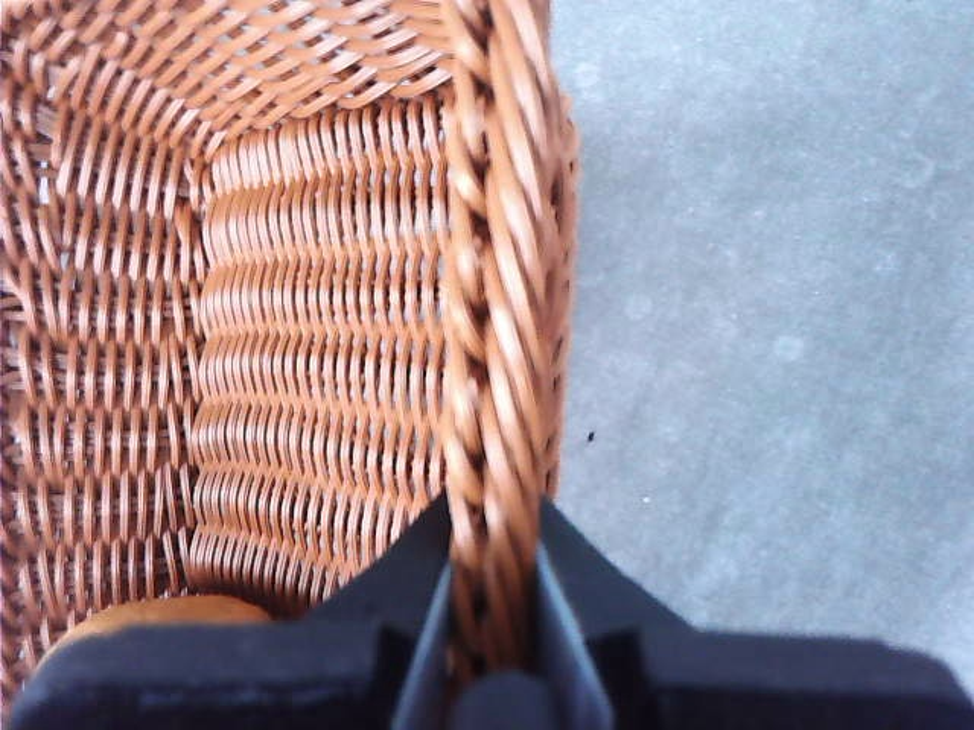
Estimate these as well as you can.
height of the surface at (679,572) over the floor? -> 0.000 m
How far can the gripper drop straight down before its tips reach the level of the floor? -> 0.157 m
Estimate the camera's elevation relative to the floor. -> 0.282 m
